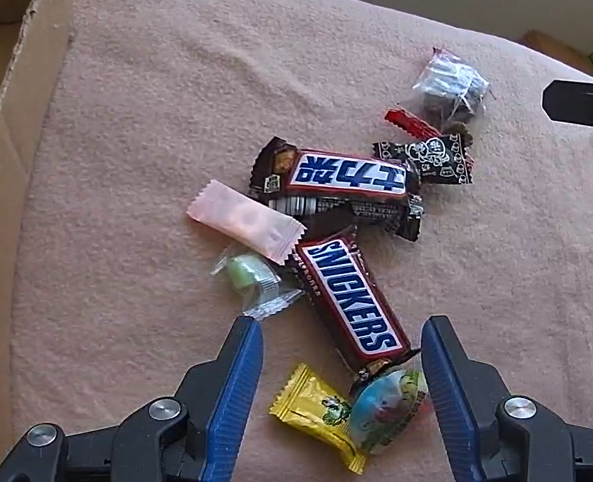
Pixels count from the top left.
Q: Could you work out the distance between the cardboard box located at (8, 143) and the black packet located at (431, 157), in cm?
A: about 19.6 cm
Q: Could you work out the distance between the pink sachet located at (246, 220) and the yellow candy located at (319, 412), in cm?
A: about 8.5 cm
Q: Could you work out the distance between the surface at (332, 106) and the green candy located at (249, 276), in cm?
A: about 10.8 cm
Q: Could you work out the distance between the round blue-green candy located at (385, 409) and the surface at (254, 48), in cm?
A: about 19.3 cm
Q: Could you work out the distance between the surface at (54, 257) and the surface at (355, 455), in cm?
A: about 14.9 cm
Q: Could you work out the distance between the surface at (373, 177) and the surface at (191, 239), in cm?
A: about 8.6 cm
